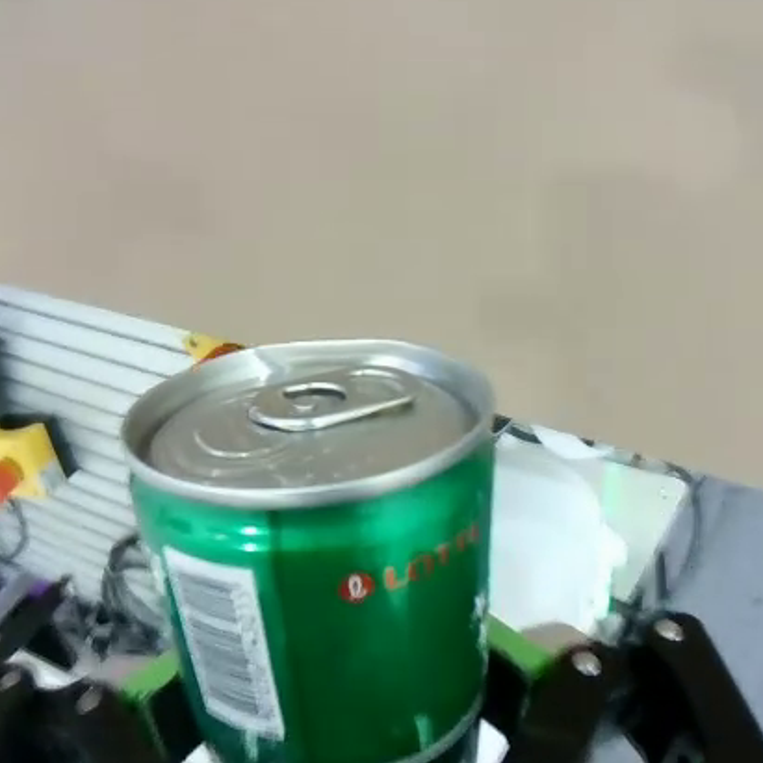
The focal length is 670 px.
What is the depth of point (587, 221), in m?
0.29
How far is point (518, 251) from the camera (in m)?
0.30
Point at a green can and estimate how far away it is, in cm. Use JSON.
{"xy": [314, 479], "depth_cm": 7.7}
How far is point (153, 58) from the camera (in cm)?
30.6
